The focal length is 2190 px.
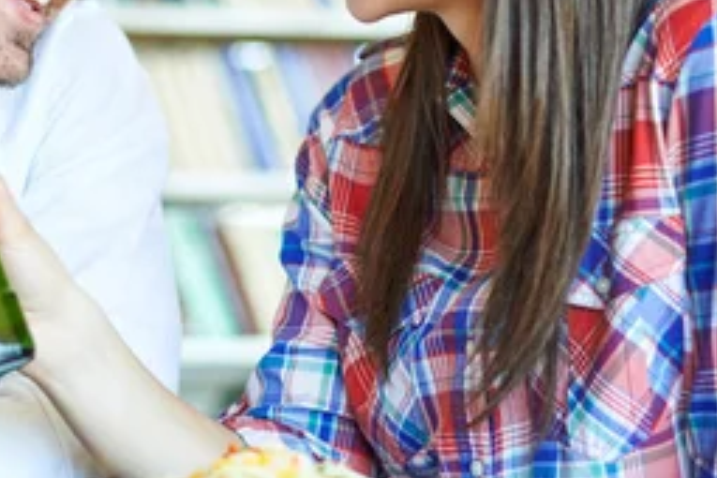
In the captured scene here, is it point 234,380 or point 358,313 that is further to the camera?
point 234,380

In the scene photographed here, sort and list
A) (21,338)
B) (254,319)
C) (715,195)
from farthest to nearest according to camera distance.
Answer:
(254,319), (715,195), (21,338)

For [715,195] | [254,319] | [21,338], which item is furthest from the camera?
[254,319]

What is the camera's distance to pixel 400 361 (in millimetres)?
1649

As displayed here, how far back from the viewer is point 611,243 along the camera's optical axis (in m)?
1.54

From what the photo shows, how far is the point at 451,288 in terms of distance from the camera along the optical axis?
164 cm

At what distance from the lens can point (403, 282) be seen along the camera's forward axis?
1.67 m

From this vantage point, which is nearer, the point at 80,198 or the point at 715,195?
the point at 715,195

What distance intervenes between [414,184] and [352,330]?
12 centimetres

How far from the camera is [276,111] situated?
3.89 m

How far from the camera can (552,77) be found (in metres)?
1.55

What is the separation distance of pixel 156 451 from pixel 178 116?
2373mm

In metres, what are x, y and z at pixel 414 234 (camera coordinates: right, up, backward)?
(0.04, 0.00, -1.68)

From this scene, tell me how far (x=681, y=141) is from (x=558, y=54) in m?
0.11

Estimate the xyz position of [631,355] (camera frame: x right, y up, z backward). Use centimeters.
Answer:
(18, -8, -150)

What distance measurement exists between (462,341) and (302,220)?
0.27m

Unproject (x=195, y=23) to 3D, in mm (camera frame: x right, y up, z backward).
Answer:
(-282, 373, -3784)

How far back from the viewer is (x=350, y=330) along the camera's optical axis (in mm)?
1728

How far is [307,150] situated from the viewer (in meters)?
1.85

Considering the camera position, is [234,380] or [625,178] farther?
[234,380]

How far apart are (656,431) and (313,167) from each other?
0.45 meters

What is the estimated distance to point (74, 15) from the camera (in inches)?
81.1

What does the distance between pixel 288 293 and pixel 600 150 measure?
0.36m
